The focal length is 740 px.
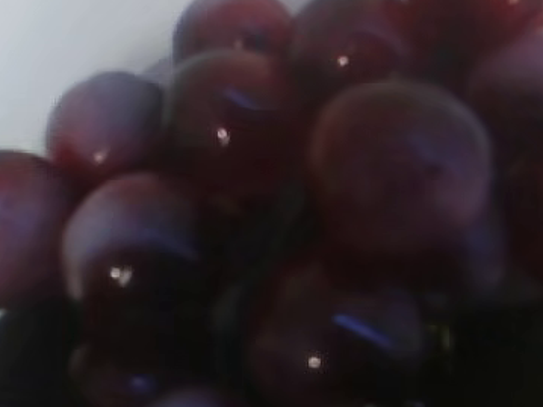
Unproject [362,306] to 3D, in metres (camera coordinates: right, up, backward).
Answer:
(0.009, -0.010, -0.074)

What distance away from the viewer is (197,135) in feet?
0.28

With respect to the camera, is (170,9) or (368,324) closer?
(368,324)

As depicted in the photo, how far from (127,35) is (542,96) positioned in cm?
6.1

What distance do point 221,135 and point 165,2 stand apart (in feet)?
0.12

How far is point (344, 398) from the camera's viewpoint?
0.07m

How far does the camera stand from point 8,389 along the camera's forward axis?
0.297ft

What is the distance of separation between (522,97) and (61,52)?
0.07m

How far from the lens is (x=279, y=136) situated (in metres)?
0.09

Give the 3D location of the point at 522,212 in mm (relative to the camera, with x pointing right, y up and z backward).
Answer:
(27, -1, -80)

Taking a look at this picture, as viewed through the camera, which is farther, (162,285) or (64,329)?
(64,329)

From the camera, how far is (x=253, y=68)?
0.09m

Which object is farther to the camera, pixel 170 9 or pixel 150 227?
pixel 170 9

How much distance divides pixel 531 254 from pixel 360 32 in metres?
0.03

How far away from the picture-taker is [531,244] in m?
0.08

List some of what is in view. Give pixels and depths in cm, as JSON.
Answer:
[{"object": "grapes", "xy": [377, 173], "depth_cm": 6.9}]

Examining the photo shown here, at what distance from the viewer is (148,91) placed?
93 mm

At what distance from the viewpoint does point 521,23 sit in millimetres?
90
